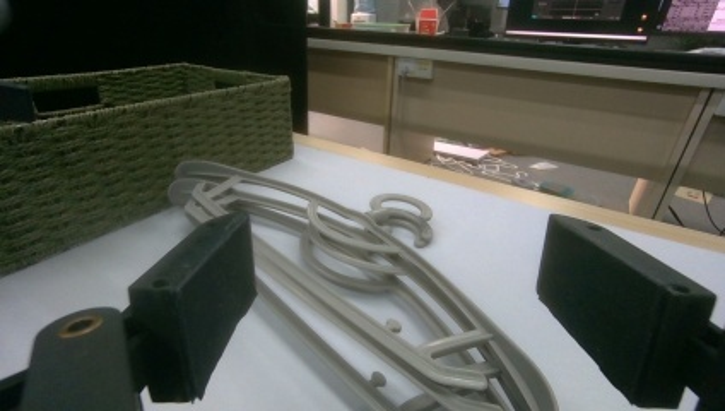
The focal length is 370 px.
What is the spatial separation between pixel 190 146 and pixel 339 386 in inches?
12.90

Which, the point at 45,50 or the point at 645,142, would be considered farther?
the point at 645,142

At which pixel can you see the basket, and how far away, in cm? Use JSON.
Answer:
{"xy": [129, 146], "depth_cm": 37.3}

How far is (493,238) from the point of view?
0.387 metres

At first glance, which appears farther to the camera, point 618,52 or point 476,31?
point 476,31

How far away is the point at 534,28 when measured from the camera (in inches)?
71.38

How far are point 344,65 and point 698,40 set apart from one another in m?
1.534

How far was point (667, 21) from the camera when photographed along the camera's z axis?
1.518 m

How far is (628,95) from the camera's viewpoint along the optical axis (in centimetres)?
137.4

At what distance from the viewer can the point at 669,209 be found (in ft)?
5.107

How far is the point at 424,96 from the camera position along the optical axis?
1820mm

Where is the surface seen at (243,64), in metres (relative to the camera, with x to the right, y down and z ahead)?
(-0.376, -0.449, 1.181)

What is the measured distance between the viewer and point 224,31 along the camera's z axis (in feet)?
3.475

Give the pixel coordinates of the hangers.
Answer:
(359, 283)

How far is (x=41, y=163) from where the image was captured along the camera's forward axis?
1.042 feet

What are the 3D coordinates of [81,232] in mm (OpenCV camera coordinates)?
(-270, 26, 356)

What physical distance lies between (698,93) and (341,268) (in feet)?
5.104

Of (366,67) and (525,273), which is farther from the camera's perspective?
(366,67)

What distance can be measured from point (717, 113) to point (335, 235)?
5.152ft
